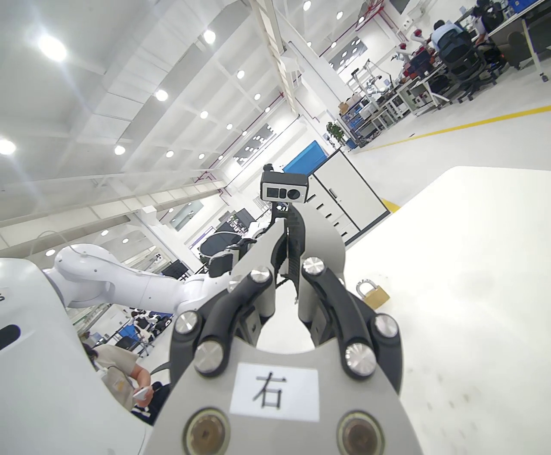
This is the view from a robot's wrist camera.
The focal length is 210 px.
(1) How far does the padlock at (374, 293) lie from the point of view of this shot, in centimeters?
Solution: 39.5cm
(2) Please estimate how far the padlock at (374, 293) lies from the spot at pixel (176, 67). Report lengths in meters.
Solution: 4.524m
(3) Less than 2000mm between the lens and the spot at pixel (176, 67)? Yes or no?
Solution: no
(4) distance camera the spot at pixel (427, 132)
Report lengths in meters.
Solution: 3.365m
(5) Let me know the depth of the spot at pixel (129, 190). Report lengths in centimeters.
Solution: 501.0cm
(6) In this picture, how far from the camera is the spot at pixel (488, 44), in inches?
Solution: 102.7in
